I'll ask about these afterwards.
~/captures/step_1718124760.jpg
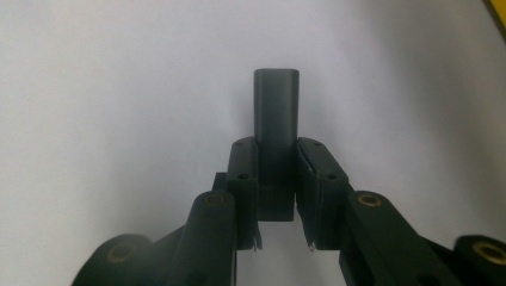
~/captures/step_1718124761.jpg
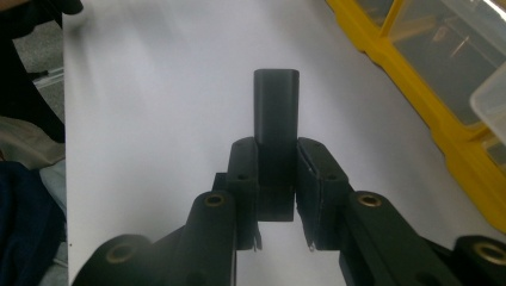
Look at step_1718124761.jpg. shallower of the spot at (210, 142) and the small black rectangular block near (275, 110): small black rectangular block near (275, 110)
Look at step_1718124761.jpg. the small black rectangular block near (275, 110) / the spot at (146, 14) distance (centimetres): 31.3
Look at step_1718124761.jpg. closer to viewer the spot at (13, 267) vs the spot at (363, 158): spot at (363, 158)
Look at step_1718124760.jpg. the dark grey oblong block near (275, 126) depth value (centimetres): 9.0
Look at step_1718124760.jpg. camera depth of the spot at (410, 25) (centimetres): 14.4
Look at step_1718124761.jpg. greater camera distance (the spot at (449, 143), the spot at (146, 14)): spot at (146, 14)
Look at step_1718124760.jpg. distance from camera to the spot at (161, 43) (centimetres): 14.8
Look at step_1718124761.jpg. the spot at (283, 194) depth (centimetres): 8.9
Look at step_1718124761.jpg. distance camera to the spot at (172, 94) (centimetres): 26.3
